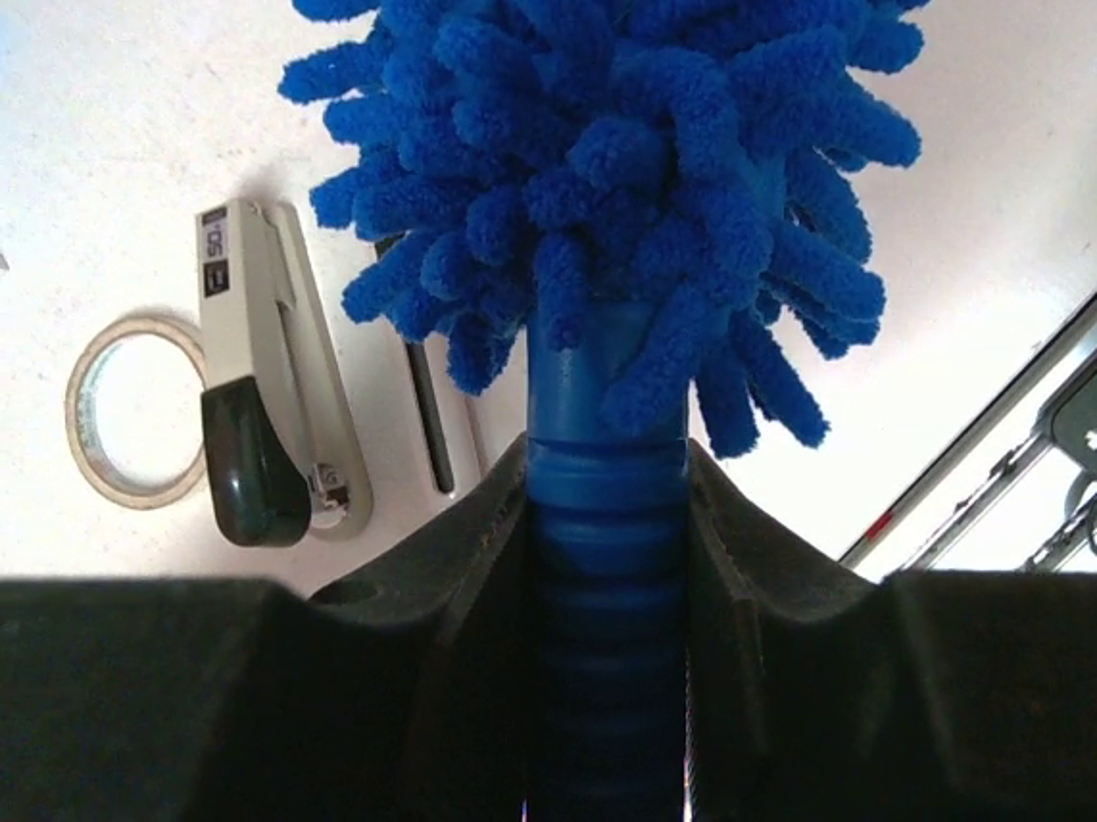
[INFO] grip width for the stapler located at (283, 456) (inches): 2
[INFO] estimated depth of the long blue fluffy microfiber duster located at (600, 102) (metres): 0.10
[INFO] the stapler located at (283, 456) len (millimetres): 143
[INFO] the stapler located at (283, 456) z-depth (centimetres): 29
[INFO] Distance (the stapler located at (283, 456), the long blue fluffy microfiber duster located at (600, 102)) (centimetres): 24
